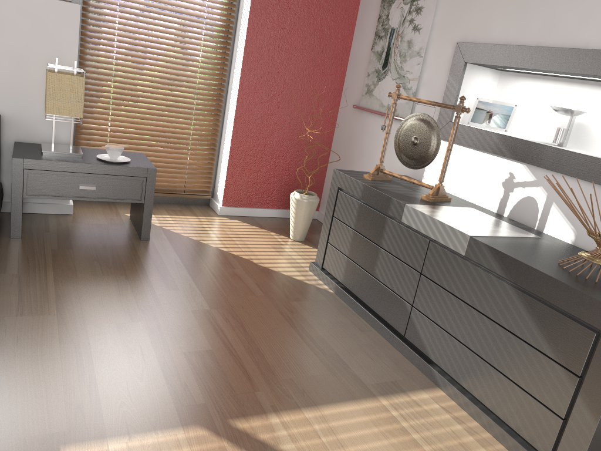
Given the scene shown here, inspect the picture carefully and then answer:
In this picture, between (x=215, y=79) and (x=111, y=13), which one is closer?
(x=111, y=13)

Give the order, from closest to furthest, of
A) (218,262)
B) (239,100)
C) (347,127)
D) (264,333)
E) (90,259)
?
1. (264,333)
2. (90,259)
3. (218,262)
4. (239,100)
5. (347,127)

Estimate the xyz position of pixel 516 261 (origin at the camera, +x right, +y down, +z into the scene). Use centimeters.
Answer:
(73, 12, 176)

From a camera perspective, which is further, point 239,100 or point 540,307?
point 239,100

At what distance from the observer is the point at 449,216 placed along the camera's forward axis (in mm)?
2201

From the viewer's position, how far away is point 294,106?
12.1ft

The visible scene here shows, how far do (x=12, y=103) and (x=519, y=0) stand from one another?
2676 millimetres

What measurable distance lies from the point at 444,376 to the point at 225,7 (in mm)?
2739

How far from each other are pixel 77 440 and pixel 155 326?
0.68 m

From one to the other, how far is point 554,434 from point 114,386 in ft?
4.61

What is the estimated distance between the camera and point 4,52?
2.76 m

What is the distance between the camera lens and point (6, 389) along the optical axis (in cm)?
159

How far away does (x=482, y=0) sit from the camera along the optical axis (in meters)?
2.66

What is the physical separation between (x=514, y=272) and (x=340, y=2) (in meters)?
2.53

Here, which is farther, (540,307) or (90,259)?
(90,259)

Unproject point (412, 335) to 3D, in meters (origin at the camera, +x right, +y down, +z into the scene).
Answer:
(0.48, 0.47, 2.22)

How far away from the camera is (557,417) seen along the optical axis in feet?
5.29

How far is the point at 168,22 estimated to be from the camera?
10.9 feet

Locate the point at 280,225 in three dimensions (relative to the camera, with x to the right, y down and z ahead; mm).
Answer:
(-142, -2, 3749)

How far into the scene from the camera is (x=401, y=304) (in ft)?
7.52

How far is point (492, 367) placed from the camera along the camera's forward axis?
6.03 ft

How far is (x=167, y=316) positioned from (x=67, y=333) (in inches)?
15.9

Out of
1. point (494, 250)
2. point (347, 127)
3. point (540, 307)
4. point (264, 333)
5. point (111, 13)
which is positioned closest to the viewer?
point (540, 307)
